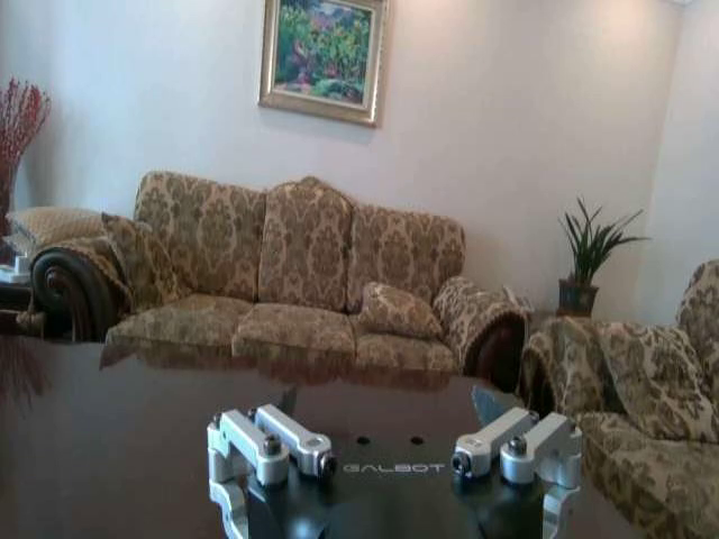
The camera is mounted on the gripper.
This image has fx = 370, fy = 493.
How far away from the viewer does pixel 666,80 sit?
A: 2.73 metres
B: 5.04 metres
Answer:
A
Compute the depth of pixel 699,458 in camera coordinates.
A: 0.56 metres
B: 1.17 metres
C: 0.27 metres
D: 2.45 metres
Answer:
B
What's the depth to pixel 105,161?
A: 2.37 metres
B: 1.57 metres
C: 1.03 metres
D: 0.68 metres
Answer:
A
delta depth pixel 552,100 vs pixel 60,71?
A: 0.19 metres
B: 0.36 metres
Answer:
B
